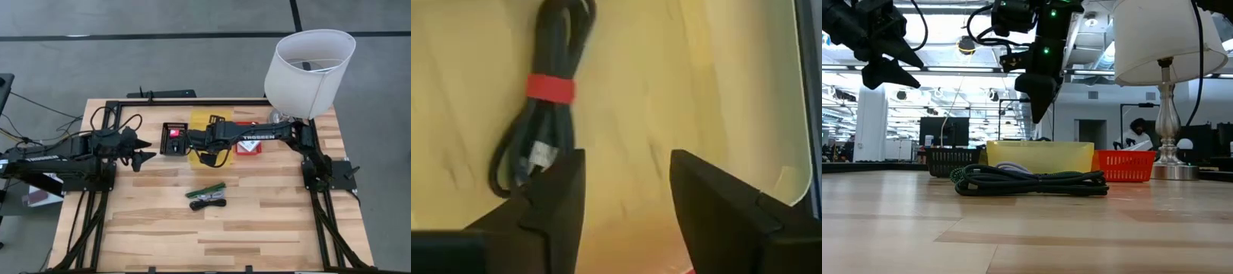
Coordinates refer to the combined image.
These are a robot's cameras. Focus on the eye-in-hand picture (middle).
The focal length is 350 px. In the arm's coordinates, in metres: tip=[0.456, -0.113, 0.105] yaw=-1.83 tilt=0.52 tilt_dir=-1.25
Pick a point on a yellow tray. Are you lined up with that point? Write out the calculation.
Yellow tray: at (721, 27)
Where the gripper would land: (541, 122)
Offset right in the picture: about 0.150 m
Offset up in the picture: about 0.065 m
Picture right, in the arm's axes = (cos(yaw), sin(yaw)) = (cos(-1.83), sin(-1.83)) = (-0.256, -0.967)
Picture up, in the arm's axes = (-sin(yaw), cos(yaw)) = (0.967, -0.256)
Move = offset right * picture right + offset up * picture up = 0.150 * (-0.256, -0.967) + 0.065 * (0.967, -0.256) = (0.024, -0.162) m
New position = tip + move = (0.456, -0.113) + (0.024, -0.162) = (0.480, -0.275) m
Length of the move = sqrt(0.024^2 + (-0.162)^2) = 0.164 m
Lined up (within 0.02 m)? 0.164 >= 0.02, so no
